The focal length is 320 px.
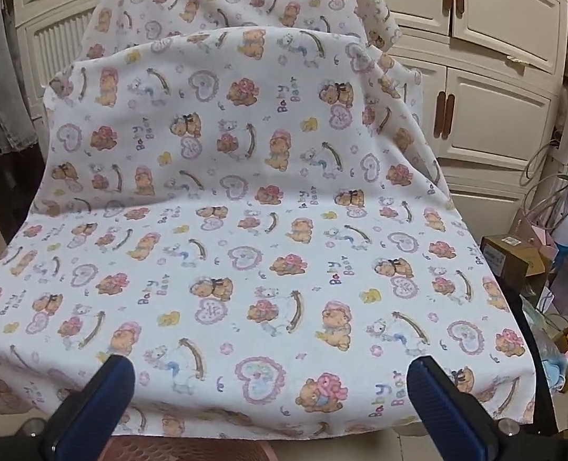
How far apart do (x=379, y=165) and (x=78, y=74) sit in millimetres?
380

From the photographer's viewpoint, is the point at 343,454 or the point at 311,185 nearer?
the point at 311,185

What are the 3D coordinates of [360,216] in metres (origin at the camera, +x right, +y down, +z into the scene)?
(0.089, -0.017, 0.368)

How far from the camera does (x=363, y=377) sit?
196 millimetres

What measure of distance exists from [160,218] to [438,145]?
627 millimetres

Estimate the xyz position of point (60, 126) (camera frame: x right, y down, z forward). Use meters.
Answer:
(-0.259, -0.130, 0.298)

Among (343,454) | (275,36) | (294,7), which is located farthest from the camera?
(343,454)

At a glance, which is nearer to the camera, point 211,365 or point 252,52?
point 211,365

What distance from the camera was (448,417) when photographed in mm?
70

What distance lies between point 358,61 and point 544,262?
66.9 cm

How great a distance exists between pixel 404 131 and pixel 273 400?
317 millimetres

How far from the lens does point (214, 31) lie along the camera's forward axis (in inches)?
11.85

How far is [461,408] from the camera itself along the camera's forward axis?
2.70 inches

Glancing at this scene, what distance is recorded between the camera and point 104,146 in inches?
12.85

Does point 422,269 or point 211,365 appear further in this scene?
point 422,269

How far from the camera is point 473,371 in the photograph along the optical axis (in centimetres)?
19.2

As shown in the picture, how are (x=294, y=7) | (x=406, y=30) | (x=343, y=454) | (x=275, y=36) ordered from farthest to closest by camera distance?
(x=406, y=30)
(x=343, y=454)
(x=294, y=7)
(x=275, y=36)

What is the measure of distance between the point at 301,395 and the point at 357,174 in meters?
0.263

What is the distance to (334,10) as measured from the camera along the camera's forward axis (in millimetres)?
428

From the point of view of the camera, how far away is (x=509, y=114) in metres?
0.620

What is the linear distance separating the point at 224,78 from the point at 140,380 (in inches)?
11.58

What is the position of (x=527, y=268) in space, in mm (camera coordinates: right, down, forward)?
(539, 68, 559)

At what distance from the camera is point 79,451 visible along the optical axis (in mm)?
56
